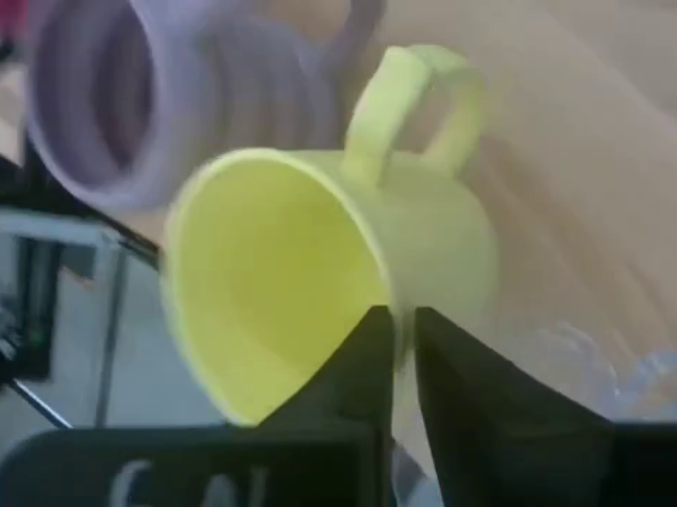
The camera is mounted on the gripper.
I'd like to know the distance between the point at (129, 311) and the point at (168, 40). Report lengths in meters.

1.863 m

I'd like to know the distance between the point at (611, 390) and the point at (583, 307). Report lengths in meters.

0.038 m

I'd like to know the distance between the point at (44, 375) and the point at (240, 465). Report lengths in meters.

0.753 m

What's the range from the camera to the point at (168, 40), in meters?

0.140 m

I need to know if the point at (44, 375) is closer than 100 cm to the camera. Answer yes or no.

yes

